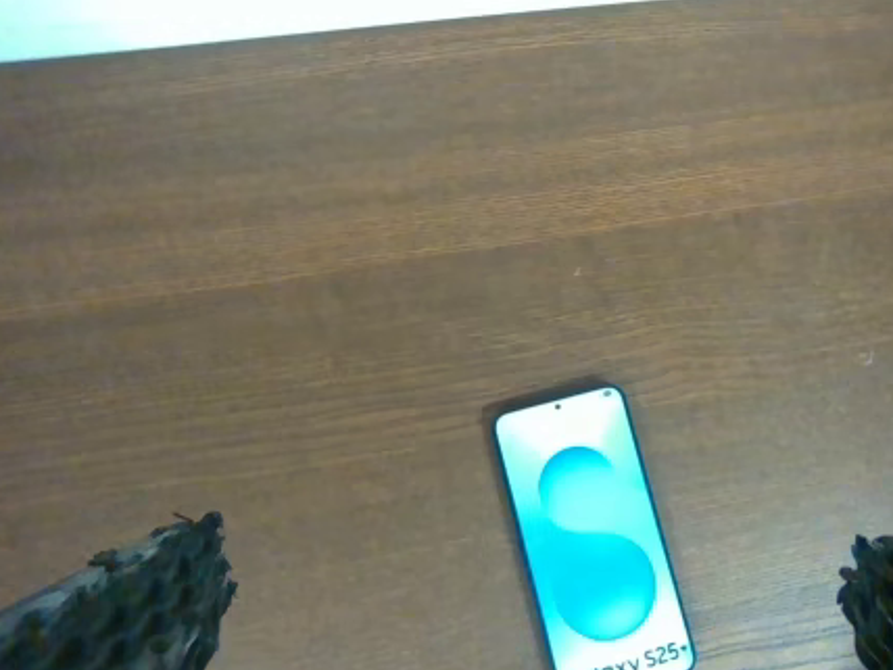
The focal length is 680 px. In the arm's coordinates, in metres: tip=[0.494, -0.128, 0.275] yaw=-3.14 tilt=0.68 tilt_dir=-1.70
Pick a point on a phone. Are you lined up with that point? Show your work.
Phone: pixel (578, 491)
Spot straight below the gripper: (491, 497)
Offset right in the image ≈ 0.046 m
Offset up in the image ≈ 0.004 m
Image right, in the arm's axes = (cos(yaw), sin(yaw)) = (cos(-3.14), sin(-3.14)) = (-1.000, -0.002)
Image up, in the arm's axes = (-sin(yaw), cos(yaw)) = (0.002, -1.000)
Move = offset right · image right + offset up · image up = 0.046 · (-1.000, -0.002) + 0.004 · (0.002, -1.000) = (-0.046, -0.004) m
New position = tip + move = (0.494, -0.128) + (-0.046, -0.004) = (0.448, -0.132) m
Distance to move = √((-0.046)² + (-0.004)²) = 0.046 m
Lined up (within 0.02 m)? 0.046 ≥ 0.02, so no
